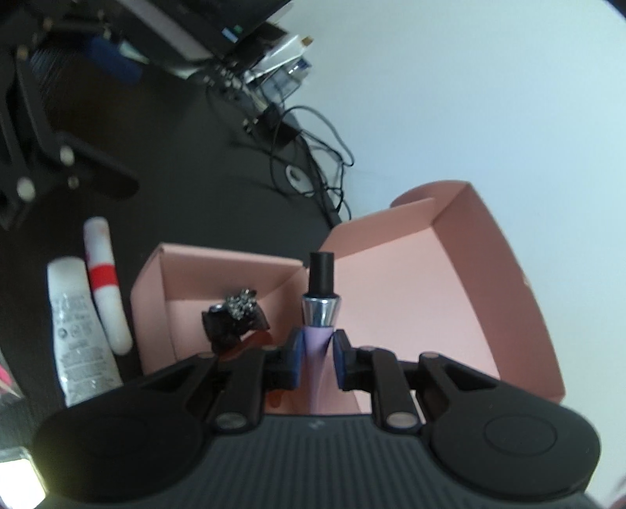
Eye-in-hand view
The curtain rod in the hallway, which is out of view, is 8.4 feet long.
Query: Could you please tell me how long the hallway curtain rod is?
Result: 8.4 feet
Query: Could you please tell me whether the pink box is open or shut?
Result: It is open.
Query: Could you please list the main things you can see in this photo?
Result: I can see a pink box, a lilac tube with a black cap, a black sparkly item, two white tubes, some black cables and a black gripper.
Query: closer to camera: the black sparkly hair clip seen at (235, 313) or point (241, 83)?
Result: The black sparkly hair clip seen at (235, 313)
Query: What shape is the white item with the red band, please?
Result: It is a long, slim cylinder with rounded ends.
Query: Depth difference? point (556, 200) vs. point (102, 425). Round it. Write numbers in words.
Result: Twenty-seven centimetres
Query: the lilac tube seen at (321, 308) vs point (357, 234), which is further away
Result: Point (357, 234)
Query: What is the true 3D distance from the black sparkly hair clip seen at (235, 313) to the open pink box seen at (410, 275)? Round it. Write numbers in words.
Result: Thirteen centimetres
